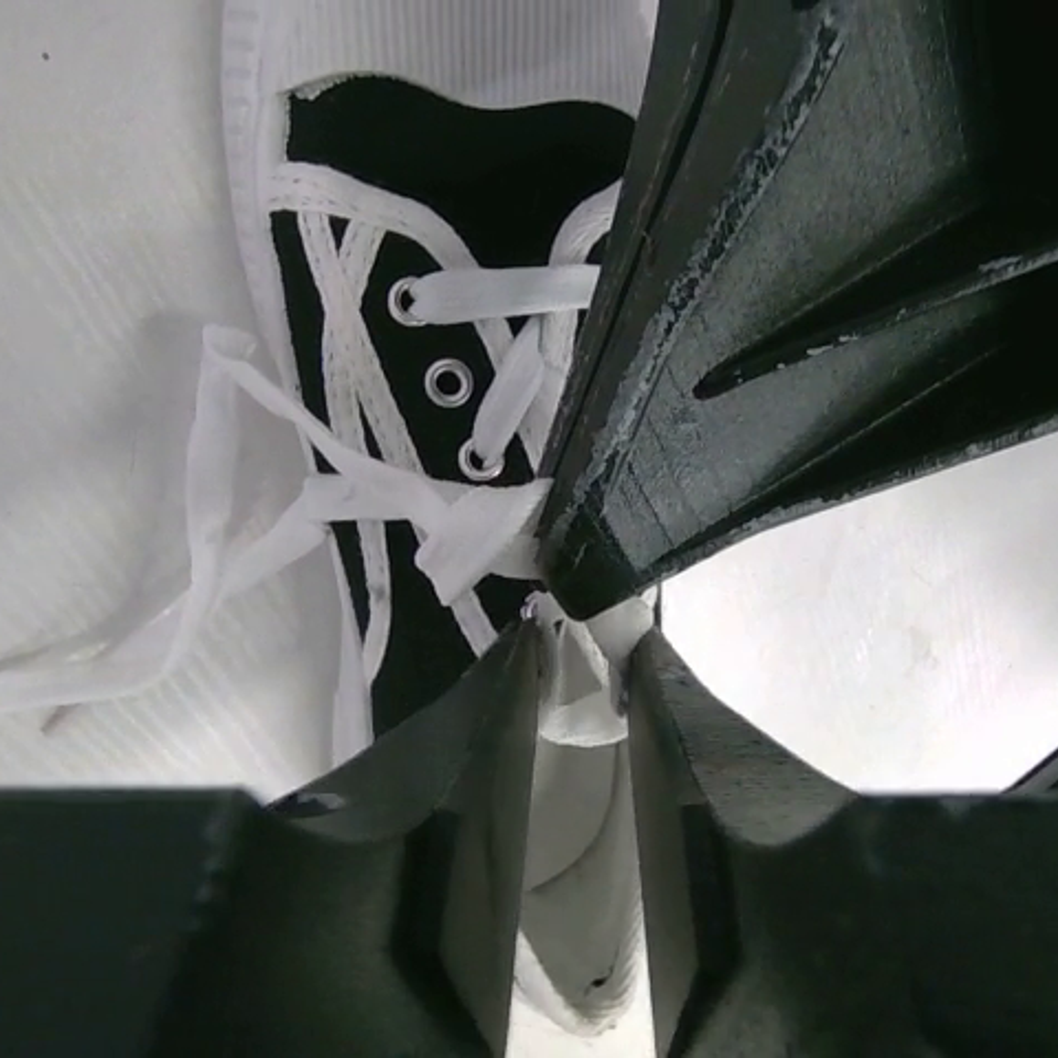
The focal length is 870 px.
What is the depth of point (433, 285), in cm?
15.3
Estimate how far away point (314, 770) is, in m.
0.234
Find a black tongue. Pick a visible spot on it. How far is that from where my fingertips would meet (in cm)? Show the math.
Where the fingertips would meet: at (579, 642), depth: about 14.9 cm
Black tongue: at (503, 175), depth: about 16.3 cm
Ahead = object depth - fingertip depth = 16.3 - 14.9 = 1.4 cm
Right of the fingertips: about -1.5 cm
Down from the fingertips: about -8.6 cm
Distance = sqrt(ahead^2 + right^2 + down^2) = sqrt(1.4^2 + (-1.5)^2 + (-8.6)^2) = 8.8 cm
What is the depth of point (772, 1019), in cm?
4.3
